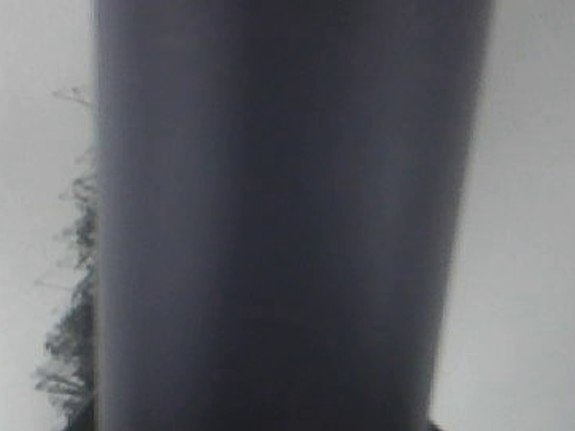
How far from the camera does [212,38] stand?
0.063 m

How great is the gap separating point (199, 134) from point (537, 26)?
10.0 cm

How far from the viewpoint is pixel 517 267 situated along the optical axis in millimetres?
161

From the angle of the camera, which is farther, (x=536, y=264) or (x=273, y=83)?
(x=536, y=264)

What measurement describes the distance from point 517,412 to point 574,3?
0.084m

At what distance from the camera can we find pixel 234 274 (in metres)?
0.068

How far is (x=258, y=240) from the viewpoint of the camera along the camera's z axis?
67 mm

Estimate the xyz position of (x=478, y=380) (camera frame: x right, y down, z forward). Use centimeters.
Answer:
(4.0, 3.4, 16.9)

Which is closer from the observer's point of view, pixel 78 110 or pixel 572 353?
pixel 78 110

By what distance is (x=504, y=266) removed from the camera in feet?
0.527

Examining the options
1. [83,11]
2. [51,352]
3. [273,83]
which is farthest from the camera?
[51,352]

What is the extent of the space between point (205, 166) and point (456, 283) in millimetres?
105

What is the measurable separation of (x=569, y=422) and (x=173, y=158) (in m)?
0.137

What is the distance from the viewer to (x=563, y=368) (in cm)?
17.0

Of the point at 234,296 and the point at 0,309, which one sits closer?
the point at 234,296

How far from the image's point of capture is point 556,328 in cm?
16.7

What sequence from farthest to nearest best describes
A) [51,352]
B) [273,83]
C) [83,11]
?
[51,352] → [83,11] → [273,83]

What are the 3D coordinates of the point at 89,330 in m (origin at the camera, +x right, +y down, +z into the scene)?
(-0.039, 0.023, 0.154)

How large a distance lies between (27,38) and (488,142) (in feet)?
0.281

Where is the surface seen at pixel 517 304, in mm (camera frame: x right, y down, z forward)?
(46, 18, 164)

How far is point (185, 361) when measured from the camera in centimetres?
7.1

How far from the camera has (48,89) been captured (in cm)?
13.9

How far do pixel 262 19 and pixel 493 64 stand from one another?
0.311 ft
